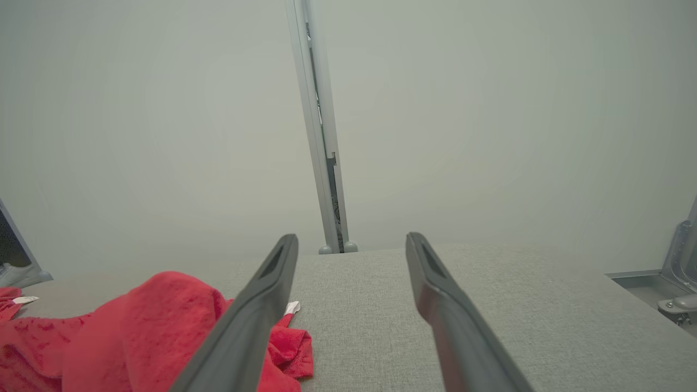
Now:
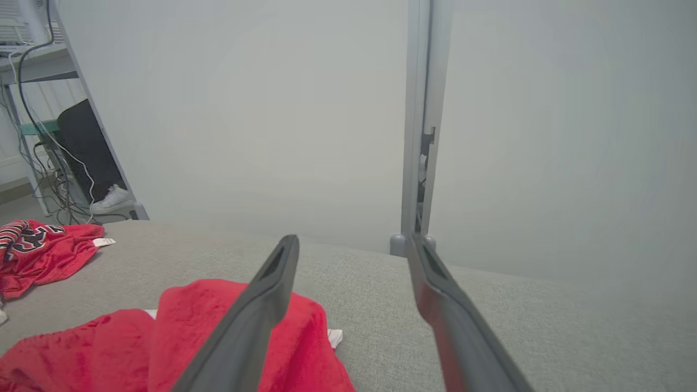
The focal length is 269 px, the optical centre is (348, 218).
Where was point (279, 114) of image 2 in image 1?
[197, 157]
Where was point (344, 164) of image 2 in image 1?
[266, 194]
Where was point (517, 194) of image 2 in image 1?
[406, 195]
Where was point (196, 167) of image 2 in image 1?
[113, 221]
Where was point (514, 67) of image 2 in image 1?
[380, 104]
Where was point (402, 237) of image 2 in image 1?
[328, 248]
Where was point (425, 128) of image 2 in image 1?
[327, 154]
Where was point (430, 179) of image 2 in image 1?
[341, 196]
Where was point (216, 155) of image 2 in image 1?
[135, 205]
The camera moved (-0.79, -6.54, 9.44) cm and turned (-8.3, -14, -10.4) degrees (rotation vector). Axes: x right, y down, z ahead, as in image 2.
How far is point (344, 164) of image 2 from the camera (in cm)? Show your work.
Match in image 1: (266, 194)
Lens distortion: small
With the camera's turn undone = (266, 194) rotated by (8.3, 14, 10.4) degrees = (342, 147)
Disparity in y = 147 - 164 = -17 px
Pixels from centre = 147 - 218 = -71 px
Depth = (focal length · move down - pixels from centre · move ahead) / disparity = (269 · (-6.54) - (-71) · 9.44) / (-17) = (-1759.26 - (-670.24)) / (-17) = -1089.02 / (-17) = 64.1 cm
